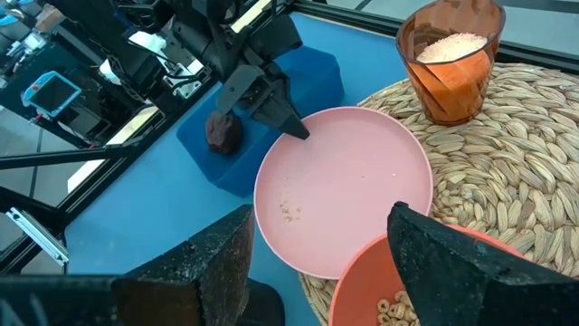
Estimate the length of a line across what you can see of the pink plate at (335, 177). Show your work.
True span: about 20.0 cm
Edges: (265, 238), (410, 133)
Span in the image = sqrt((410 - 265)^2 + (238 - 133)^2) = 179 px
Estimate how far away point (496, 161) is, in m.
0.293
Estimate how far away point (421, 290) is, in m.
0.082
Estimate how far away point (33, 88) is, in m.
2.137
